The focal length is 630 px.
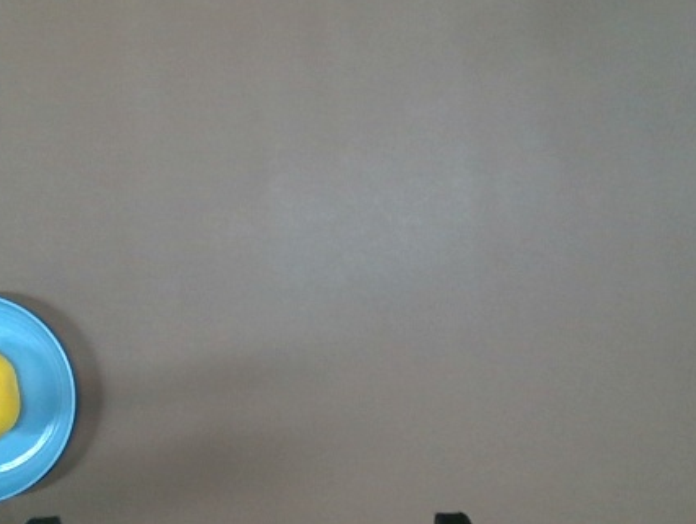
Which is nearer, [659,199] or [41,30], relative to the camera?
[41,30]

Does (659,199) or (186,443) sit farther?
(659,199)

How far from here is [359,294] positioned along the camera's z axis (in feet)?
2.016

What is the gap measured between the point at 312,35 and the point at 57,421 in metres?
0.445

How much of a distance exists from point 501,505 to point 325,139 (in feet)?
1.297

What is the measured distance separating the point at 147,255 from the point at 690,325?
1.757ft

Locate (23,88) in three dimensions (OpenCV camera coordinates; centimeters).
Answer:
(-31.4, -16.8, 59.2)

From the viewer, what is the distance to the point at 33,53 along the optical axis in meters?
0.594

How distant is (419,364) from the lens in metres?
0.617

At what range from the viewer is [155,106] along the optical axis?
0.603 m

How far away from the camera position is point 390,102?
2.052ft

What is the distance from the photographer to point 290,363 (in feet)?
1.985

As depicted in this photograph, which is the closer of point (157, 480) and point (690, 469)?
point (157, 480)

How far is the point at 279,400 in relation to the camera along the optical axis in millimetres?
603

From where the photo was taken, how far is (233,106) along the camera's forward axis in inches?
24.05

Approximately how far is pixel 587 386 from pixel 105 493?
48.2cm

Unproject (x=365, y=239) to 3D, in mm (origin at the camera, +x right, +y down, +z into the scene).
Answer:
(16, -21, 617)

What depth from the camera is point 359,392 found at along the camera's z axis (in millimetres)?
610

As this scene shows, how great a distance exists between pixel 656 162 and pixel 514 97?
154 mm

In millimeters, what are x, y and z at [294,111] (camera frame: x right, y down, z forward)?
(-53, -145, 616)

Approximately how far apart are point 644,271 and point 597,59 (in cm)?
21.2
